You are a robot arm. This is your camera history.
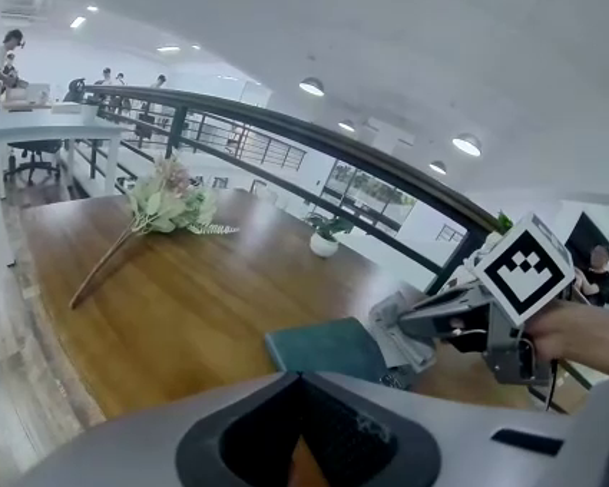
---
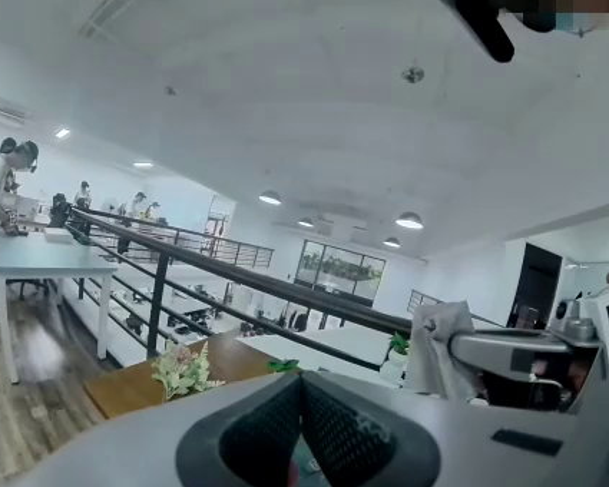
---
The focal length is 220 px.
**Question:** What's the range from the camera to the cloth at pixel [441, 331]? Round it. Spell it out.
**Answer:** seven inches

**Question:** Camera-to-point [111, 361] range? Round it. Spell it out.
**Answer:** forty-six inches

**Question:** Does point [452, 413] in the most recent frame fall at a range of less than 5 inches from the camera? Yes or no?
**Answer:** yes

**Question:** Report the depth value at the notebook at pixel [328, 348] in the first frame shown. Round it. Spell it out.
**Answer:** nine inches

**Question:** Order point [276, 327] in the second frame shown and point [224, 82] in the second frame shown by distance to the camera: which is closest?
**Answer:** point [276, 327] in the second frame shown

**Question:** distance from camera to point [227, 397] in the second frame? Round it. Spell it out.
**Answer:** three inches

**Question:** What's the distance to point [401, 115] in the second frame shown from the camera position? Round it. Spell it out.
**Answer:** one hundred twelve inches

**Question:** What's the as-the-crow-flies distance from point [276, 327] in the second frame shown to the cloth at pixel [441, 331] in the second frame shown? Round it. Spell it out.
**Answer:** thirty-four inches

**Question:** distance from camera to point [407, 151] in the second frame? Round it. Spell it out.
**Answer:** one hundred thirty-five inches

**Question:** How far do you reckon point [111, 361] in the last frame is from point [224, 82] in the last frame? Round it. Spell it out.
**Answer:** one hundred forty-eight inches

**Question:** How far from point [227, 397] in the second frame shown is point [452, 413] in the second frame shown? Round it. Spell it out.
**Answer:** three inches

